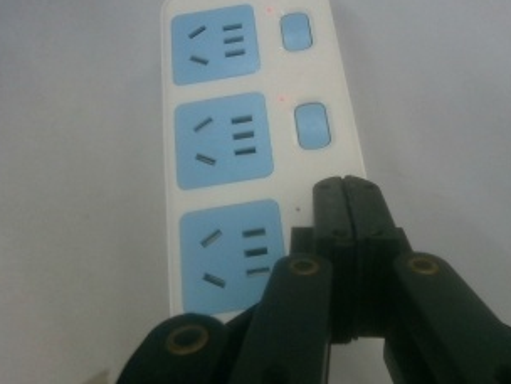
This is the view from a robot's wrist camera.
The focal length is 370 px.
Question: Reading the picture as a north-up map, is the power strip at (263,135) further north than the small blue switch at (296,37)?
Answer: no

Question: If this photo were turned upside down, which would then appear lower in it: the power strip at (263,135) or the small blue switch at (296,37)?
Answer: the small blue switch

